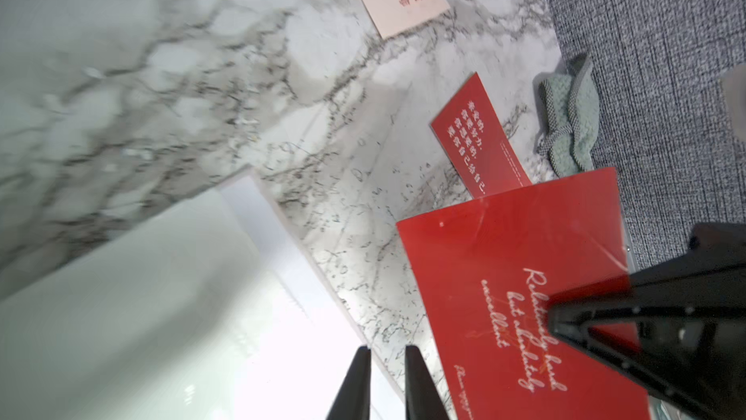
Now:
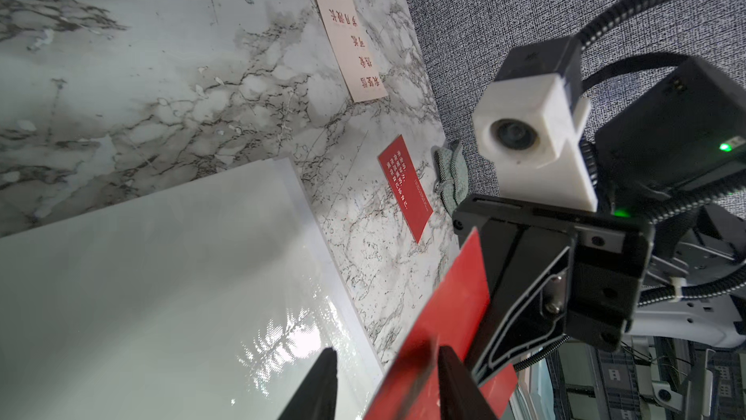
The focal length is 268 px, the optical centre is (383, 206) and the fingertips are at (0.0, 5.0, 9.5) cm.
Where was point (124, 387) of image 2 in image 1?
out of view
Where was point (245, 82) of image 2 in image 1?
[152, 60]
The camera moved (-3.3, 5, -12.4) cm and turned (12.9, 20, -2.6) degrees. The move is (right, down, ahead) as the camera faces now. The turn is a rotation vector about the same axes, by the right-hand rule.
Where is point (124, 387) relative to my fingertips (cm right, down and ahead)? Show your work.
Same point in image 1: out of view, so can't triangulate
Depth ≈ 11.9 cm
Right of the camera ≈ -11.6 cm
Down from the camera ≈ 7.5 cm
Offset = (right, down, depth) - fingertips = (-11.6, 7.5, 11.9) - (0.0, 5.0, 9.5) = (-11.6, 2.5, 2.4) cm
Between the fingers? no
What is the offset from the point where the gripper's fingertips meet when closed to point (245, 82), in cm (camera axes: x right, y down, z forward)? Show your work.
Same point in image 1: (152, 60)
Lens distortion: small
Without the rotation = (152, 60) rotated by (-12.9, -20, 2.6) degrees = (-28, 66)
Shift in x = -28 - 245 = -273 px
Pixels from centre = -28 - 383 = -411 px
Depth = (focal length * move right - pixels from centre * move ahead) / shift = (268 * (-3.3) - (-411) * (-12.4)) / (-273) = (-884.4 - 5096.4) / (-273) = -5980.8 / (-273) = 21.9 cm
Right of the camera ≈ -11.3 cm
Down from the camera ≈ -9.6 cm
Offset = (right, down, depth) - fingertips = (-11.3, -9.6, 21.9) - (0.0, 5.0, 9.5) = (-11.3, -14.6, 12.4) cm
Between the fingers? no
